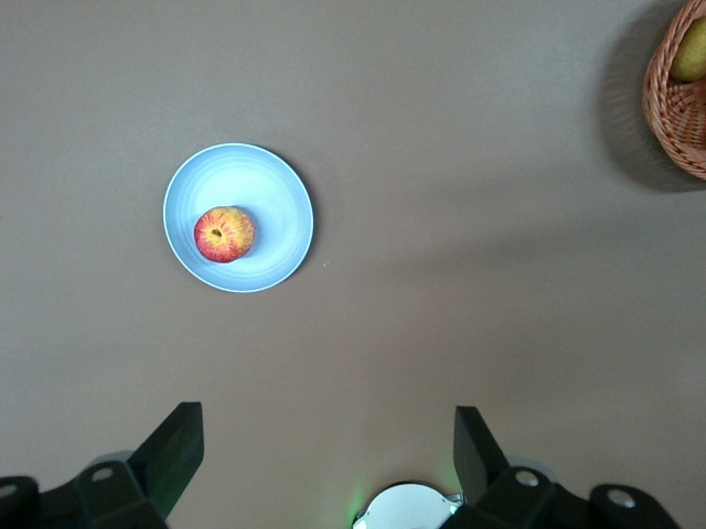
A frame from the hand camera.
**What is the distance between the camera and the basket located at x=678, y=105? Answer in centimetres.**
52.7 cm

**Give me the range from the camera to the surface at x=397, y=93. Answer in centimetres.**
55.1 cm

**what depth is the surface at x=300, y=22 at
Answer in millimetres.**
530 mm

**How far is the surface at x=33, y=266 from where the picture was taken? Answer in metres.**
0.602 m

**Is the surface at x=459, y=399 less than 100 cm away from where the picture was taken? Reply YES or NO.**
YES

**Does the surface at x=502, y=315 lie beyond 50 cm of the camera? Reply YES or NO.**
YES

